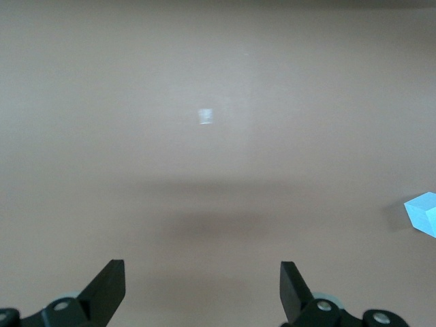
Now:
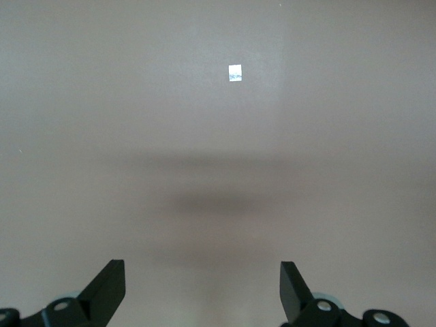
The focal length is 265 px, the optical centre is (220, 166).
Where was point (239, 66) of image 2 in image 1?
[209, 110]
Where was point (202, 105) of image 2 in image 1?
[175, 147]
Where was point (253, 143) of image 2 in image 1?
[225, 182]
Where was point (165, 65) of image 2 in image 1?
[138, 110]
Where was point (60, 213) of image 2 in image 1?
[32, 255]
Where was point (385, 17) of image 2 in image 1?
[343, 65]
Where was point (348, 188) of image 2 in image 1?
[321, 225]
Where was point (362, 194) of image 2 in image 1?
[336, 231]
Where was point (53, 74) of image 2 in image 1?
[31, 119]
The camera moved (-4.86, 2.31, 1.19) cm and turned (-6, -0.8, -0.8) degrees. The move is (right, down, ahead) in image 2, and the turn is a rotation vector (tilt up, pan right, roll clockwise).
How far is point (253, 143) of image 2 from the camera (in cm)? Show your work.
Match in image 1: (225, 182)
Lens distortion: small
Without the rotation = (225, 182) rotated by (6, 0.8, 0.8) degrees = (229, 154)
Disparity in x = 229 - 253 = -24 px
Pixels from centre = 229 - 220 = 9 px
Depth = (focal length * move right - pixels from centre * move ahead) / disparity = (265 * (-4.86) - 9 * 1.19) / (-24) = (-1287.9 - 10.71) / (-24) = -1298.61 / (-24) = 54.1 cm
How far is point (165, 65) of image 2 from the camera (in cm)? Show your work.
Match in image 1: (138, 110)
Lens distortion: small
Without the rotation = (138, 110) rotated by (6, 0.8, 0.8) degrees = (141, 79)
Disparity in x = 141 - 165 = -24 px
Pixels from centre = 141 - 220 = -79 px
Depth = (focal length * move right - pixels from centre * move ahead) / disparity = (265 * (-4.86) - (-79) * 1.19) / (-24) = (-1287.9 - (-94.01)) / (-24) = -1193.89 / (-24) = 49.7 cm
